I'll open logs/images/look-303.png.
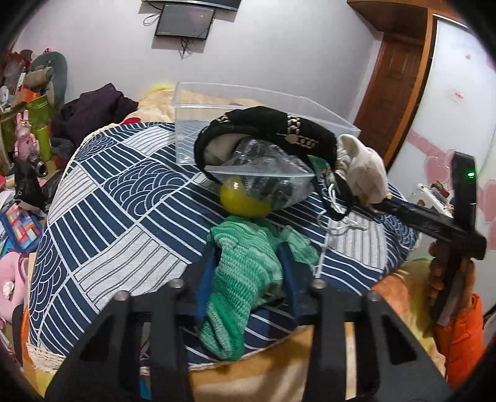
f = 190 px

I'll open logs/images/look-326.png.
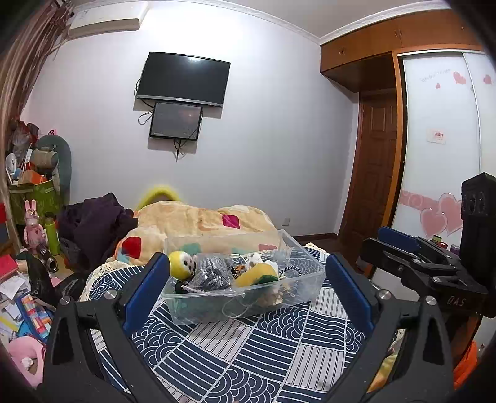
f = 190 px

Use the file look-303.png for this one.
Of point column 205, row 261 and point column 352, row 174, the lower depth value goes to point column 205, row 261.
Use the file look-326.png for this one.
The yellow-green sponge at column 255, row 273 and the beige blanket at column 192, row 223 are 0.60 meters apart.
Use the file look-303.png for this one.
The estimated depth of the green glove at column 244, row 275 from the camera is 0.09 meters.
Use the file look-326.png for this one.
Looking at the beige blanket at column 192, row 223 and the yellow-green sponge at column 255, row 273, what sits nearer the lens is the yellow-green sponge.
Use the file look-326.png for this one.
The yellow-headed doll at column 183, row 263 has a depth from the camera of 0.28 meters.
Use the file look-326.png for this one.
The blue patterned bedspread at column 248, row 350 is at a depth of 0.20 meters.
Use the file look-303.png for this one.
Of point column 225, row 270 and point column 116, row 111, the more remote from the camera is point column 116, row 111.
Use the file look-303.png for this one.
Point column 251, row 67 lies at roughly 1.34 meters from the camera.
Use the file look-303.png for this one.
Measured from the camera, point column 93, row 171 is 0.17 meters away.
